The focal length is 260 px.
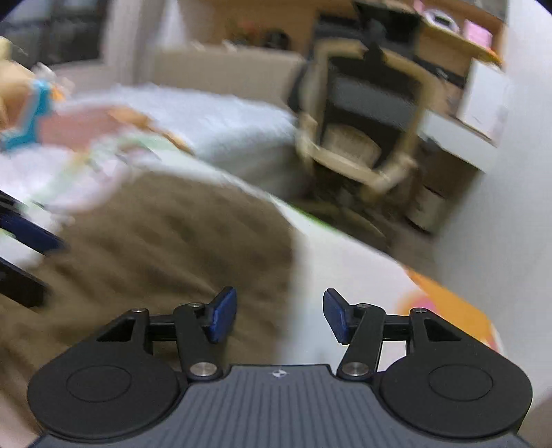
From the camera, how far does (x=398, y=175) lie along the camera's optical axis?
841mm

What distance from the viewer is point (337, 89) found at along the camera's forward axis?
2.798 ft

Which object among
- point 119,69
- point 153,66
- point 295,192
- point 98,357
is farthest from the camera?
point 119,69

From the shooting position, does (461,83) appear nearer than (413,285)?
No

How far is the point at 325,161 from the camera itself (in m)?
0.944

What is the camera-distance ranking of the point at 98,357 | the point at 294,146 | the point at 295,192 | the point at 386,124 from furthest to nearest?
the point at 295,192, the point at 294,146, the point at 386,124, the point at 98,357

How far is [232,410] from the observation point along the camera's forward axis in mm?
44

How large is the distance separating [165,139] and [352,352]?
611 mm

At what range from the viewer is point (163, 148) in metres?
0.491

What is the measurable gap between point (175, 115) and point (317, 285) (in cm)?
87.3

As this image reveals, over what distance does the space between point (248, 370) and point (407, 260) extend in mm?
1359

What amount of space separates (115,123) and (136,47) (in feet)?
7.662

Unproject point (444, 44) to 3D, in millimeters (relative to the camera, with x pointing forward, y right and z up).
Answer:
(1066, 1082, 1256)

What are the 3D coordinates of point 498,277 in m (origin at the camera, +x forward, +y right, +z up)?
(0.608, 0.715, -0.139)

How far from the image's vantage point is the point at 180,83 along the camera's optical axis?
1.461 meters

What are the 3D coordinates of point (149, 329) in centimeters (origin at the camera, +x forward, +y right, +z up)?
(7.9, -4.7, -3.4)

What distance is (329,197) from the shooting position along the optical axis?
1.316m

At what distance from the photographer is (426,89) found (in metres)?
0.644

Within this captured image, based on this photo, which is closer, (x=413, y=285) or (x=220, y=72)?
(x=413, y=285)

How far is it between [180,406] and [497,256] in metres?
0.991

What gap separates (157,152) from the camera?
44.8cm

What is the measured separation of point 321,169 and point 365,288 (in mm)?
837

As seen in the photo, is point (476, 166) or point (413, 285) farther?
point (476, 166)
